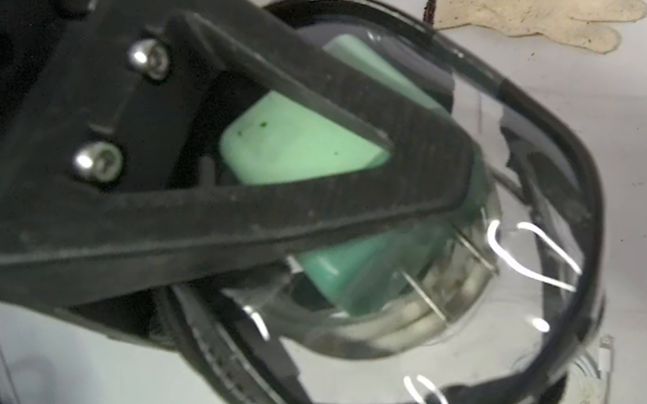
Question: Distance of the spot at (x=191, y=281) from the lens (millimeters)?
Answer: 108 mm

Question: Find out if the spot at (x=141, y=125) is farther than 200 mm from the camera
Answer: no

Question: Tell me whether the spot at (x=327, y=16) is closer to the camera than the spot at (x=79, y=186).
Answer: no

